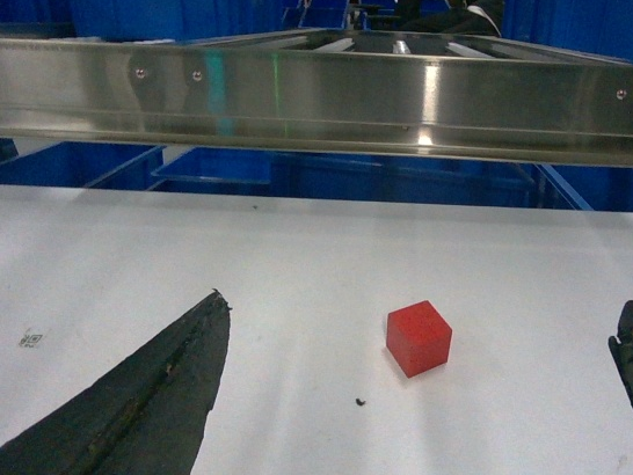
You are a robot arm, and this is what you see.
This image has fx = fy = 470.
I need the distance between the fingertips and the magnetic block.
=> 23.2cm
